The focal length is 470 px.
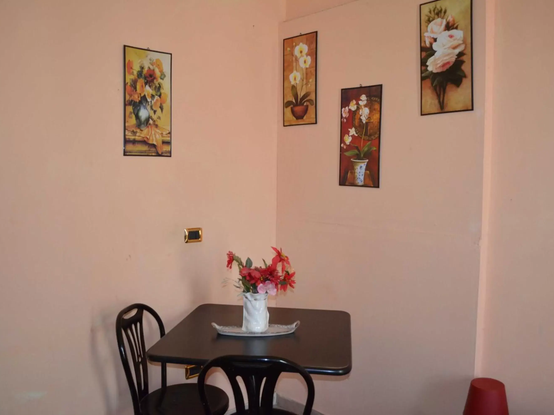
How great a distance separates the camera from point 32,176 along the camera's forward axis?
6.95 feet

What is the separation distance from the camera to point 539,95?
217 centimetres

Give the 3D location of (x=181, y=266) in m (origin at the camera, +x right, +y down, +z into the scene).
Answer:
(-0.55, 0.34, 2.70)

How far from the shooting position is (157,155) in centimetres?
255

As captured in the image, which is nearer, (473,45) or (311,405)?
(311,405)

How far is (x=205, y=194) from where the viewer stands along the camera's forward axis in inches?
110

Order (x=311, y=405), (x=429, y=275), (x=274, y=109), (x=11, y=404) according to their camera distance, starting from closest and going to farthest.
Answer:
1. (x=311, y=405)
2. (x=11, y=404)
3. (x=429, y=275)
4. (x=274, y=109)

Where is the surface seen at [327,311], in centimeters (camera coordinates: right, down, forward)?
(26, 53, 241)

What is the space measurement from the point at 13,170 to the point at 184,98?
977 millimetres

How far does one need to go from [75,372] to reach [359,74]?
7.11 feet

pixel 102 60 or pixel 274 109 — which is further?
pixel 274 109

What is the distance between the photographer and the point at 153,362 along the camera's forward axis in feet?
8.52

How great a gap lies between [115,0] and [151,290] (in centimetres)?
151

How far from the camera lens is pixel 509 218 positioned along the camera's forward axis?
2.27 meters

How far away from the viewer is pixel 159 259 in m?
2.60

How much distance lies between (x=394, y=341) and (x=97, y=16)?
2283 millimetres

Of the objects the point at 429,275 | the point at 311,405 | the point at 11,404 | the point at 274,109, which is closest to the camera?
the point at 311,405

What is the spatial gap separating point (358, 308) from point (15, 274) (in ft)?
5.88

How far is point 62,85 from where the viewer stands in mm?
2192

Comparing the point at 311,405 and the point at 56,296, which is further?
the point at 56,296

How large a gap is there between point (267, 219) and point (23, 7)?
1776 mm

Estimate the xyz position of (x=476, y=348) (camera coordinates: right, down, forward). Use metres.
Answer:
(0.97, 0.69, 2.32)

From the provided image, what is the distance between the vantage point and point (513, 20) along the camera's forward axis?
221 cm
